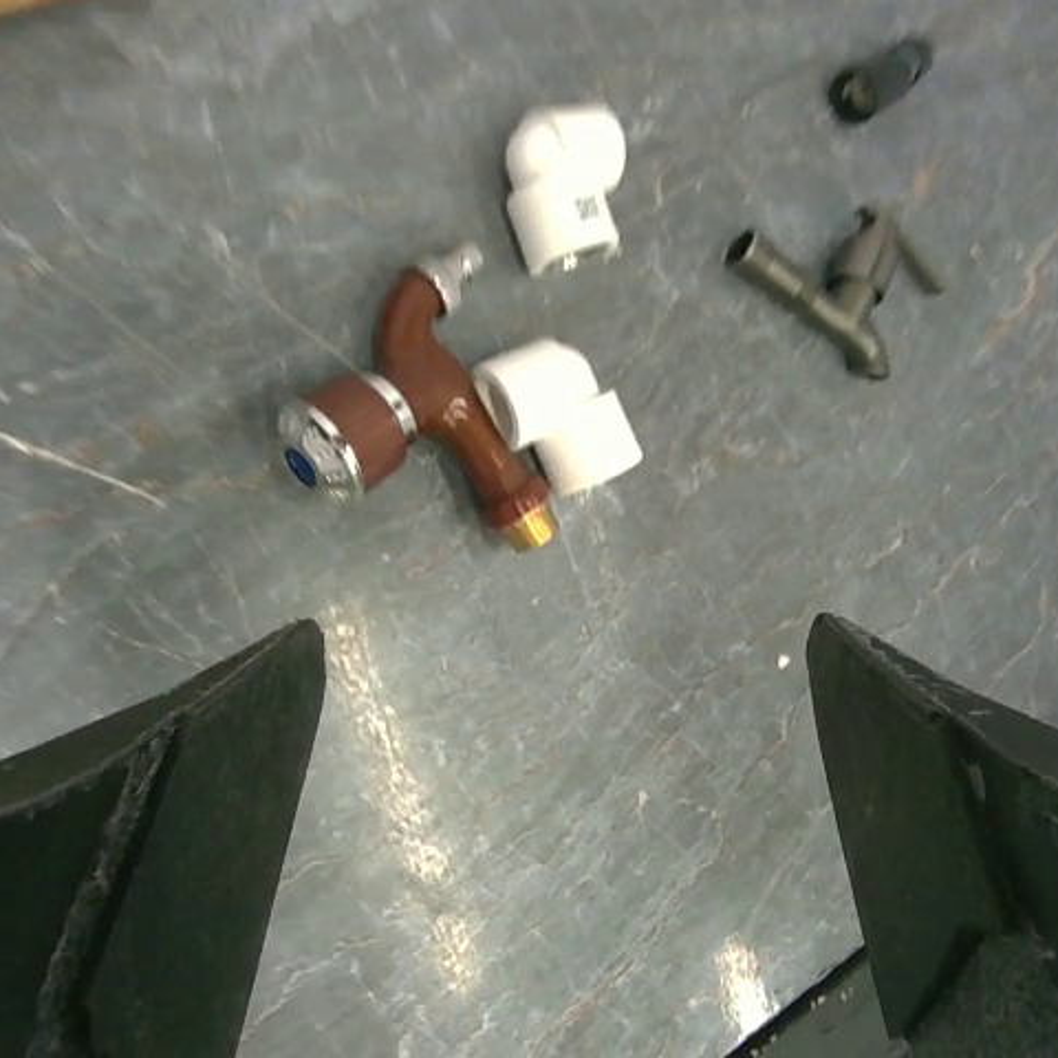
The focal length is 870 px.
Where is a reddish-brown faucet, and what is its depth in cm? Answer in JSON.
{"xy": [349, 430], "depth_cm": 26.7}
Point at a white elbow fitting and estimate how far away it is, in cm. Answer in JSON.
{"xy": [565, 159], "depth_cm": 32.1}
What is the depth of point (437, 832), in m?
0.31
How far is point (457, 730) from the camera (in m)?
0.32
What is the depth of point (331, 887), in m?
0.29
